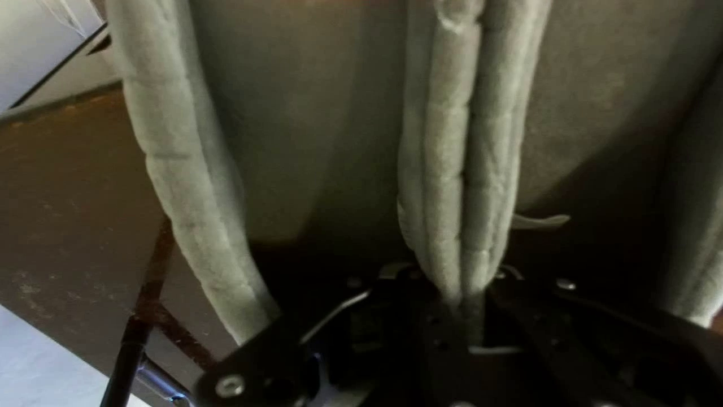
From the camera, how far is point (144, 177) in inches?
8.39

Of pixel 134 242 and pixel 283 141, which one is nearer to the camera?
pixel 283 141

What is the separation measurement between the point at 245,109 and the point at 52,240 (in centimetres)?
18.3

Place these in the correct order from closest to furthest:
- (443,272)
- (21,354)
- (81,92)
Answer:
(443,272) < (81,92) < (21,354)

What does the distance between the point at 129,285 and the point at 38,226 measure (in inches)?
2.48

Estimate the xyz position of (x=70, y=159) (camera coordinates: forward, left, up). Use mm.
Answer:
(201, 142, 23)

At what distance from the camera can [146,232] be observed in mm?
238

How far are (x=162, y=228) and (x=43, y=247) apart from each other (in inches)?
2.68

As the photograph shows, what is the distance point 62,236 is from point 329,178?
18.5 centimetres

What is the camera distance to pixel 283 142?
13.1 centimetres

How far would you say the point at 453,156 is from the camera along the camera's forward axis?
0.346 feet

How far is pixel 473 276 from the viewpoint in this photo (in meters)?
0.118

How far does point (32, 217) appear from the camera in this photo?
0.727 ft

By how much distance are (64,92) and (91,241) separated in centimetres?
8.9

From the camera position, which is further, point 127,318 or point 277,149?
point 127,318

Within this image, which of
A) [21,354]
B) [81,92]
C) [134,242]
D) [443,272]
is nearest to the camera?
[443,272]

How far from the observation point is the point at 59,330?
0.286 meters

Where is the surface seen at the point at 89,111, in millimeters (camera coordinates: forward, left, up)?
(186, 123, 42)

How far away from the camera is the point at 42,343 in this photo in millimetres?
507

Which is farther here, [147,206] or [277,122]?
[147,206]

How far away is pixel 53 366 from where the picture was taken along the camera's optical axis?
1.684ft

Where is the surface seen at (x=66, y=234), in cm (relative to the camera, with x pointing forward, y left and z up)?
(23.2, 16.6, -1.6)

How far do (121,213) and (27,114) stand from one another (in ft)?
0.209
